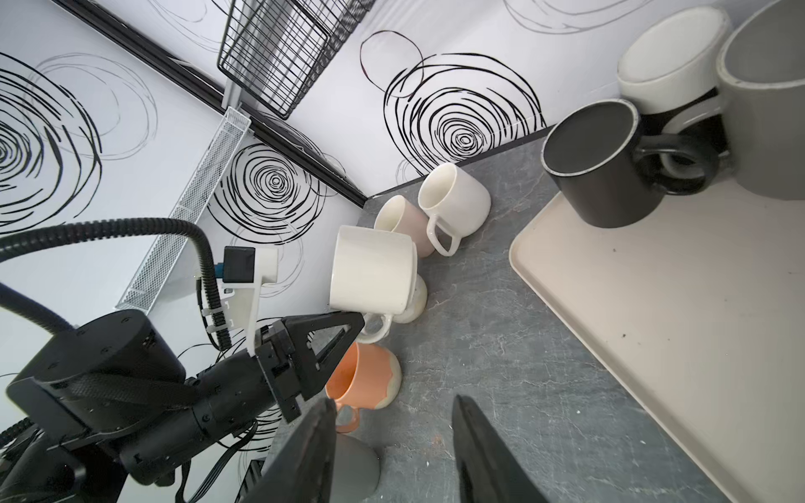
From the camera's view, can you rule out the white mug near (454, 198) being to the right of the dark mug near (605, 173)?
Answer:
yes
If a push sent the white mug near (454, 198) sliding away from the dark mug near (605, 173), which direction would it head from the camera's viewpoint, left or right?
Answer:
left
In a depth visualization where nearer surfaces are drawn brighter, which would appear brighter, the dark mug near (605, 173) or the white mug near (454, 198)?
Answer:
the dark mug
